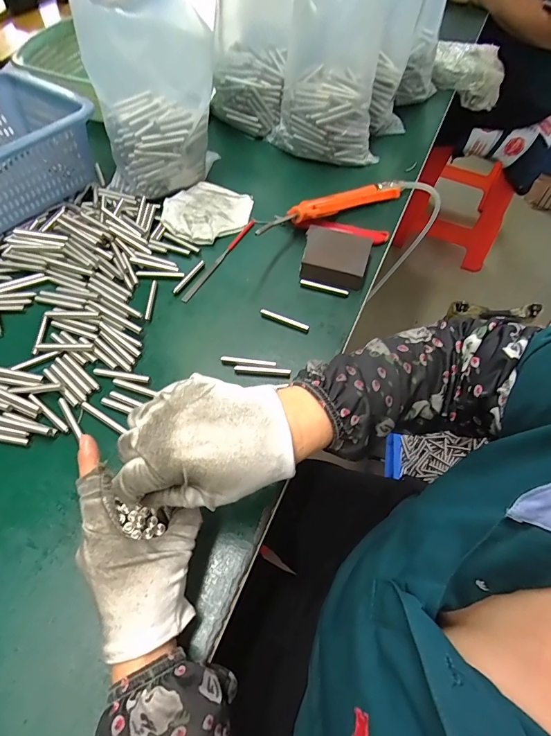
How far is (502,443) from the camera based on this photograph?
0.865 feet

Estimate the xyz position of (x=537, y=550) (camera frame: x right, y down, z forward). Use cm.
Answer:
(11.9, 8.3, 17.8)

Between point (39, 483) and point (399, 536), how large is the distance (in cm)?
30.6

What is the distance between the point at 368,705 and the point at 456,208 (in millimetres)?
2290

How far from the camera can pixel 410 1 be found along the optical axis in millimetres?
556

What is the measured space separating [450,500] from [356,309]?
25.3 cm

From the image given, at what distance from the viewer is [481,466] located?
26.9cm

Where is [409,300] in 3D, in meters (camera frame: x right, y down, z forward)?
(0.593, -0.299, 1.729)

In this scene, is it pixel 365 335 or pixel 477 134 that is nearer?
pixel 477 134

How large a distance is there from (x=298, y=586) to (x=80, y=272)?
470 mm

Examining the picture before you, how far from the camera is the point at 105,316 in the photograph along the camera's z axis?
435 millimetres

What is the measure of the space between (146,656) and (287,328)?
0.314 meters

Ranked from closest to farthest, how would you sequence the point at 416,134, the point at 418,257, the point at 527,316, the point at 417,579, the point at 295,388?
the point at 417,579 < the point at 295,388 < the point at 416,134 < the point at 527,316 < the point at 418,257

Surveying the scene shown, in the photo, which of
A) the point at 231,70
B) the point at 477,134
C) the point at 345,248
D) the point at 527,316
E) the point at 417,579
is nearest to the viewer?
the point at 417,579

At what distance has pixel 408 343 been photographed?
1.020ft

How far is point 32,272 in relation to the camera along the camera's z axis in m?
0.469

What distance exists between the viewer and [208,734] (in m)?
0.225

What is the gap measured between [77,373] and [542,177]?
91.12 inches

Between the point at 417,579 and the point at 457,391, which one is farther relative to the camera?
the point at 457,391

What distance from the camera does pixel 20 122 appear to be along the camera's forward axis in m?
0.584

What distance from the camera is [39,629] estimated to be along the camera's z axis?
0.289 meters

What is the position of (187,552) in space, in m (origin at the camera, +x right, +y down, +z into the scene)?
(-0.061, 0.129, 0.272)

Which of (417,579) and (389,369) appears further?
(389,369)
